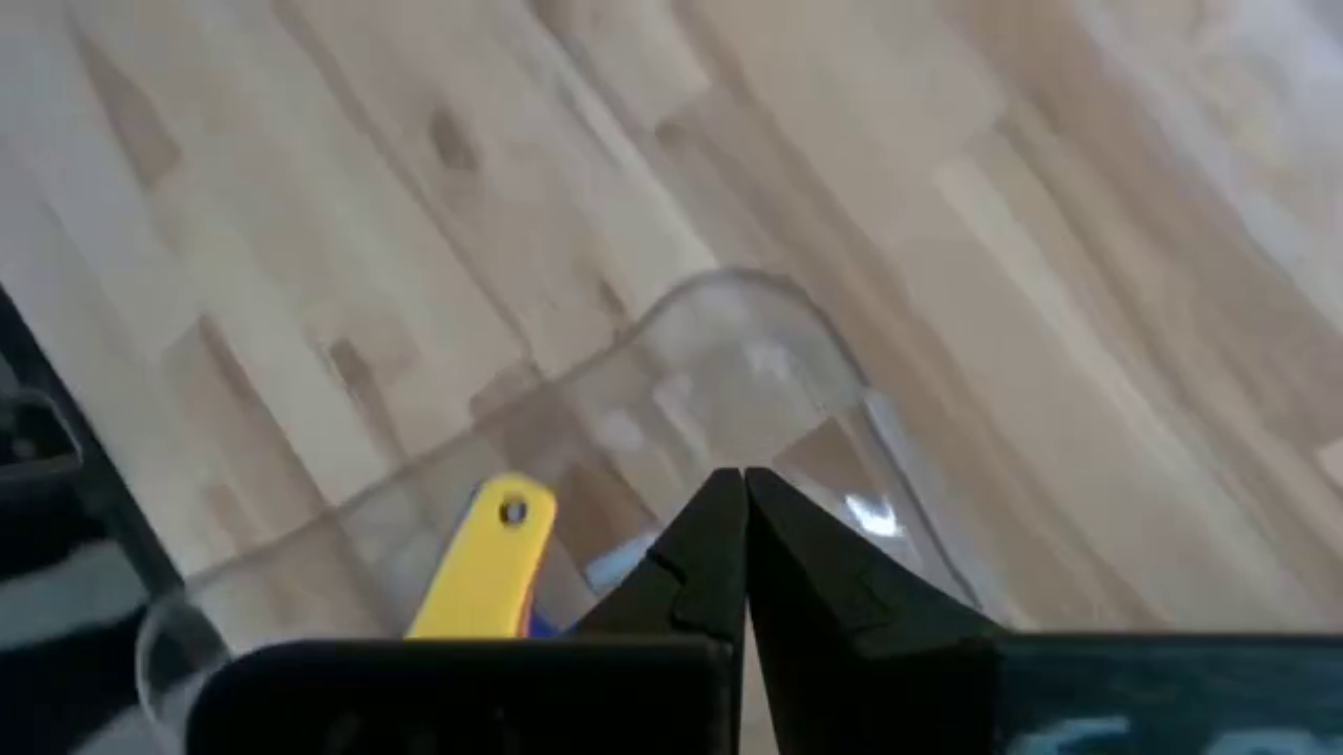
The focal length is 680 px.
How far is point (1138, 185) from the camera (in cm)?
25.9
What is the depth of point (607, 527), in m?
0.302
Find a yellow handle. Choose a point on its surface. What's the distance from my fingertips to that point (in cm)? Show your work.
Where the fingertips would meet: pixel (749, 496), depth ≈ 10.9 cm
Yellow handle: pixel (477, 600), depth ≈ 22.9 cm
Ahead = object depth − fingertip depth = 22.9 − 10.9 = 12.0 cm
Right of the fingertips ≈ -8.0 cm
Down from the fingertips ≈ 5.6 cm
Total distance = √(ahead² + right² + down²) = √(12.0² + (-8.0)² + 5.6²) = 15.5 cm
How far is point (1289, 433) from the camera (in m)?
0.251
